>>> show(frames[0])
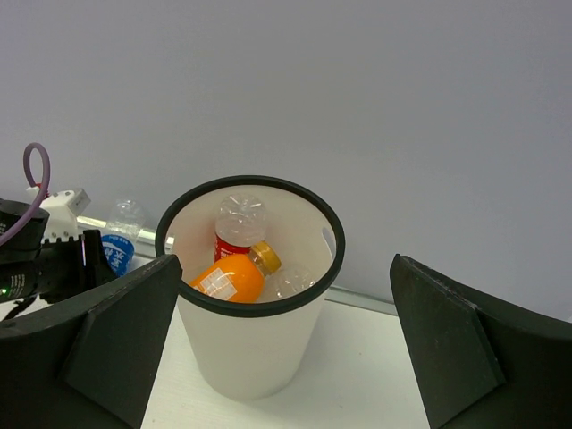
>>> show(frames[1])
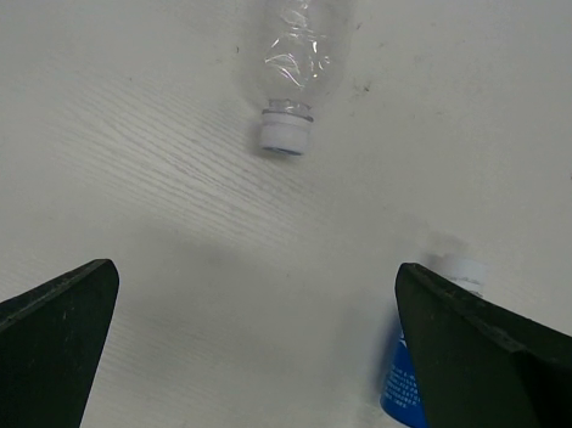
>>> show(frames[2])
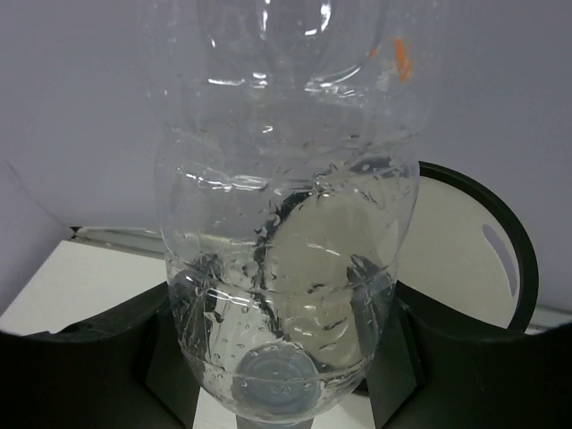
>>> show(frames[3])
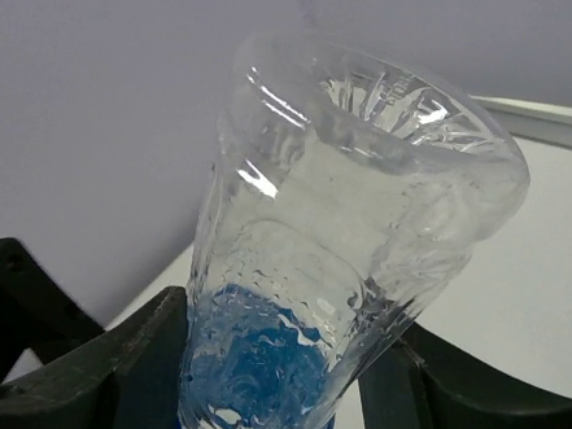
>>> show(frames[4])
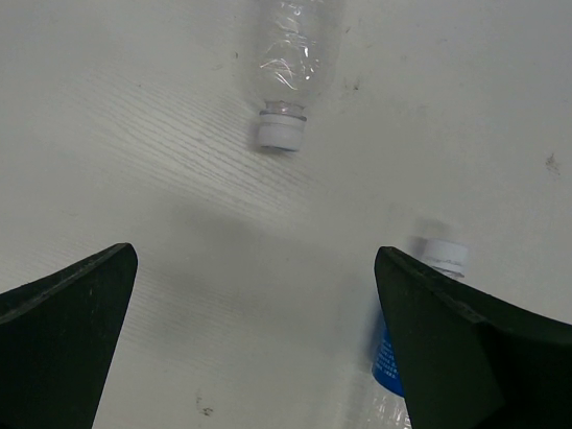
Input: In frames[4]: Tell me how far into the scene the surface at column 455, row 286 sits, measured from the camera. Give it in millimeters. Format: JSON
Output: {"estimate_mm": 103}
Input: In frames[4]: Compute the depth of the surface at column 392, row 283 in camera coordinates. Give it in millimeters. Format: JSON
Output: {"estimate_mm": 130}
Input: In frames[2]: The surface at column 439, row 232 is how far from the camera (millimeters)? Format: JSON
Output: {"estimate_mm": 273}
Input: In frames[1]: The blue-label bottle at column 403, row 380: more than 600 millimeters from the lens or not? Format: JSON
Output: {"estimate": false}
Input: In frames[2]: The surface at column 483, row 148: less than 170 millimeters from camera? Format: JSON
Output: {"estimate": false}
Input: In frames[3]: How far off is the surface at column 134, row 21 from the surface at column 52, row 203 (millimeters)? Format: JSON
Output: {"estimate_mm": 259}
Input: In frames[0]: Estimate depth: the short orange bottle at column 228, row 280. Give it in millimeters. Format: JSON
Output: {"estimate_mm": 381}
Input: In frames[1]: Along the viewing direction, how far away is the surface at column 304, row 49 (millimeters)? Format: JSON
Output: {"estimate_mm": 329}
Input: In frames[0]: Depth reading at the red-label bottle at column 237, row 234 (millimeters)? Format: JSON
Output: {"estimate_mm": 430}
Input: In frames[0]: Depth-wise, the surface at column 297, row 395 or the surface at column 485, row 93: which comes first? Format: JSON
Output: {"estimate": "surface at column 485, row 93"}
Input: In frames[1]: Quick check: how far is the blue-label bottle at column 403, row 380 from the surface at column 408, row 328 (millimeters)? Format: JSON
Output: {"estimate_mm": 186}
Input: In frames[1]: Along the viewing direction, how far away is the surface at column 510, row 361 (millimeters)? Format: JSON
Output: {"estimate_mm": 79}
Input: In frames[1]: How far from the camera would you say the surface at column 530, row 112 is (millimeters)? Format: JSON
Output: {"estimate_mm": 372}
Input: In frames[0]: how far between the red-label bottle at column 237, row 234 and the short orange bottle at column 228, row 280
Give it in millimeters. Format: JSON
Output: {"estimate_mm": 68}
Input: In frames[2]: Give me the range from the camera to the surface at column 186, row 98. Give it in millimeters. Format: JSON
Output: {"estimate_mm": 371}
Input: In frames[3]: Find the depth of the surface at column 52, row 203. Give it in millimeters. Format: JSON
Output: {"estimate_mm": 666}
